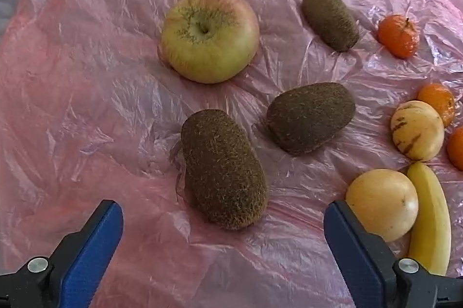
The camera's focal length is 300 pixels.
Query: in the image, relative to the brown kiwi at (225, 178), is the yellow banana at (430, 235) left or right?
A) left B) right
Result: B
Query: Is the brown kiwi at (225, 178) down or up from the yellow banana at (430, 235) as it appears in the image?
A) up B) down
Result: A
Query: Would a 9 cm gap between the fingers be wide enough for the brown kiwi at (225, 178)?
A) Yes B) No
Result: A
